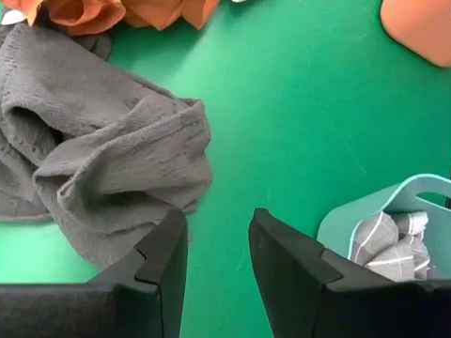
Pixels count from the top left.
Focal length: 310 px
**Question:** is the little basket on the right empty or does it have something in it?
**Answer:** it has some bunched-up cloth in it.

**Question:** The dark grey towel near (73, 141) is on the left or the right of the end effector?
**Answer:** left

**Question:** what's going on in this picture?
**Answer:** a black two-fingered gripper is over a table with a crumpled towel on the left, a small basket holding checked cloth on the right, and some orange things along the top.

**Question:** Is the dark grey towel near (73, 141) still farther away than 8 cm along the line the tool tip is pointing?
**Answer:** yes

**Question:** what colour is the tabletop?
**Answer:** bright green

